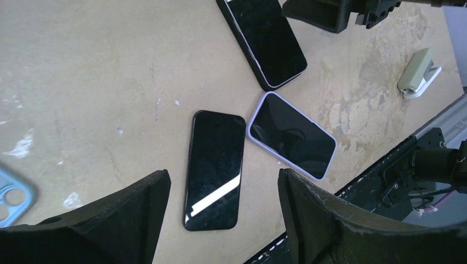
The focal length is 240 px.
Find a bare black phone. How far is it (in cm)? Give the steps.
Location: (215, 170)
Endpoints: (209, 229), (219, 112)
Apparent size = √((219 - 209)² + (229 - 112)²) = 117 px
True size ≈ 14.4 cm
Depth = focal length × true size / apparent size = 240 × 14.4 / 117 = 29.5 cm
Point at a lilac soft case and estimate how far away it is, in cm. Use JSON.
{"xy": [292, 136], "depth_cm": 33.7}
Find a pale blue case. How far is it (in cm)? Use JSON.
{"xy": [12, 198], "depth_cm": 22.0}
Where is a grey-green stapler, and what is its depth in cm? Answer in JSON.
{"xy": [418, 71], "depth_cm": 43.6}
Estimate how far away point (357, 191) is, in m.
0.403
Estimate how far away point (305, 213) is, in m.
0.097
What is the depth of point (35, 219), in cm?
22.8
